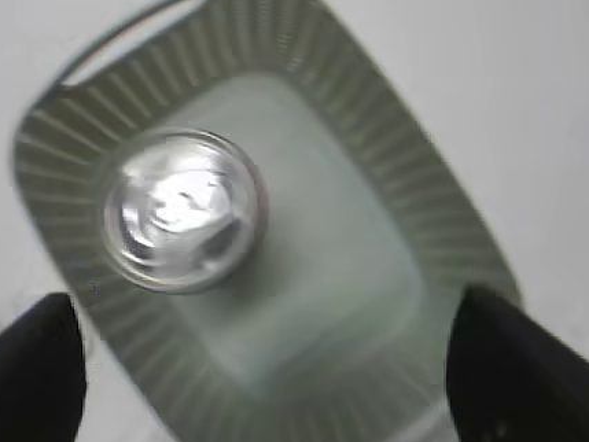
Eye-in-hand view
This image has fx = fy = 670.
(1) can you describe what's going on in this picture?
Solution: a greyish-green basket with a handle sits on a pale surface, seen from above. a shiny, round, silver-topped object that looks like a can is inside it, near one end. two dark, blurry gripper fingers show at the lower corners.
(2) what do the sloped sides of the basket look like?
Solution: they have a row of ridges or slats running all the way around.
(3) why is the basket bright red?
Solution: it's not red, it's a greyish green.
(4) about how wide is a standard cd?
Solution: a standard cd is about 12 centimeters across.
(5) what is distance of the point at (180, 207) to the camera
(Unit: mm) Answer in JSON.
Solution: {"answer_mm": 225}
